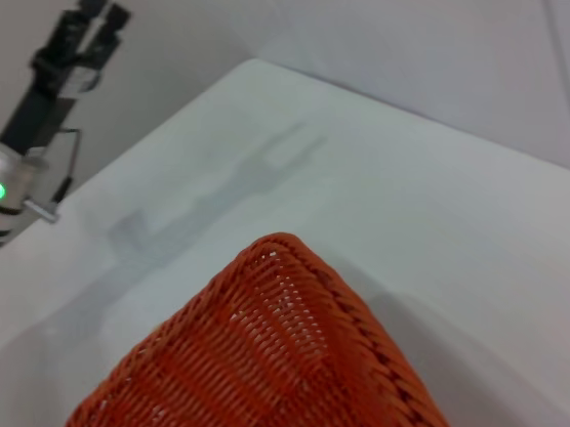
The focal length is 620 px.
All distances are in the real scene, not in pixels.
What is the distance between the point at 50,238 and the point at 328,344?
1.745 ft

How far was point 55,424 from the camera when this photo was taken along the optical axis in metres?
0.577

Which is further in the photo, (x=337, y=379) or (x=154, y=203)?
(x=154, y=203)

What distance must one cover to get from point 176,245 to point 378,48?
0.972 ft

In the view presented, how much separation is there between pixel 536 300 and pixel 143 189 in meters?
0.539

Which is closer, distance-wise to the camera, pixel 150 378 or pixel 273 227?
pixel 150 378

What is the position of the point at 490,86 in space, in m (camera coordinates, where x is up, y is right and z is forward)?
(0.095, 0.154, 0.462)

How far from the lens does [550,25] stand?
0.366 meters

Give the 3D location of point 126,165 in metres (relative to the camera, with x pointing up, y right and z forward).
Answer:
(0.068, -0.224, 0.889)

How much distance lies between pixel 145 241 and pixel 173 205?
0.182 feet

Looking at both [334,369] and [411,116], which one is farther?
[411,116]

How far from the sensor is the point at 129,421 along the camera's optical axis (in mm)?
413

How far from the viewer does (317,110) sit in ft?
2.382

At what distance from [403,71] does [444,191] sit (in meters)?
0.120

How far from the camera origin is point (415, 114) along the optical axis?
60.5 cm

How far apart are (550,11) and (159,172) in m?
0.565

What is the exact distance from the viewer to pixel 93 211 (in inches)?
32.91

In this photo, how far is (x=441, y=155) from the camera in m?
0.554

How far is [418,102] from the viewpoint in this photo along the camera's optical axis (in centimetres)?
57.8

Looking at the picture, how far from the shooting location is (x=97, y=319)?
0.653 metres

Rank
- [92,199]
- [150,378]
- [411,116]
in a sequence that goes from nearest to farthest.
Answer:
[150,378] < [411,116] < [92,199]

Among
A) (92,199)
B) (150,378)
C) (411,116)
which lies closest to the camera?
(150,378)

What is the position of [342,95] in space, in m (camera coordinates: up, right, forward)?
(0.136, 0.067, 0.713)
